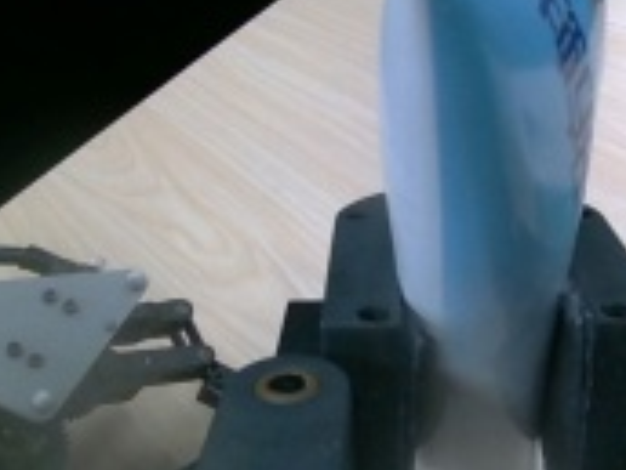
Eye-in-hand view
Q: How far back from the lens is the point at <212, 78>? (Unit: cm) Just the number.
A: 60.7
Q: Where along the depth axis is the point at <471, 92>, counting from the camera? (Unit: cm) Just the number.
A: 6.5
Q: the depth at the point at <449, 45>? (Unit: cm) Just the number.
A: 6.3
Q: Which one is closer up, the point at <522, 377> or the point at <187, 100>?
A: point at <522, 377>
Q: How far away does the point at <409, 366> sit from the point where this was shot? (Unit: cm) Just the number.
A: 7.8
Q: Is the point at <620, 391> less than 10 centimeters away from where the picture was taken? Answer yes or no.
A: yes
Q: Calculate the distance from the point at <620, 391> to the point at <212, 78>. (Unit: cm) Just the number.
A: 55.9
